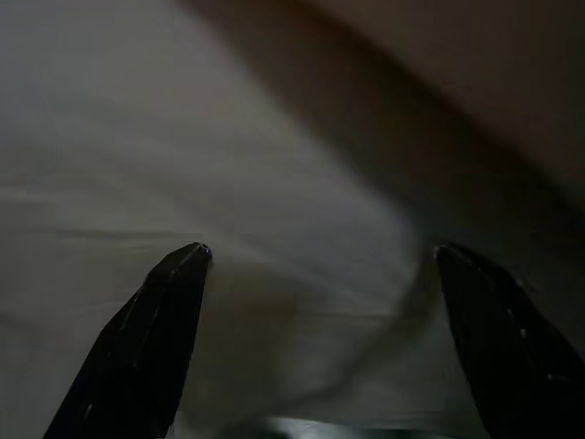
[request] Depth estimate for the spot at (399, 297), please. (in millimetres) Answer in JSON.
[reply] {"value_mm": 111}
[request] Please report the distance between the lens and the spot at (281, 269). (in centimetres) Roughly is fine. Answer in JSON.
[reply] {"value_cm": 12}
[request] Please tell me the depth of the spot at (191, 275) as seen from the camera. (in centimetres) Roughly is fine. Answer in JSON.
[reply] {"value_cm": 9}
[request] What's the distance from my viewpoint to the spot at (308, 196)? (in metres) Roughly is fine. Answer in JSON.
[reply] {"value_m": 0.12}
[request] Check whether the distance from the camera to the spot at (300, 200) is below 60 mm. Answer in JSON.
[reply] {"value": false}
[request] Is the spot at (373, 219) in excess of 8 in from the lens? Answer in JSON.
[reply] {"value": false}
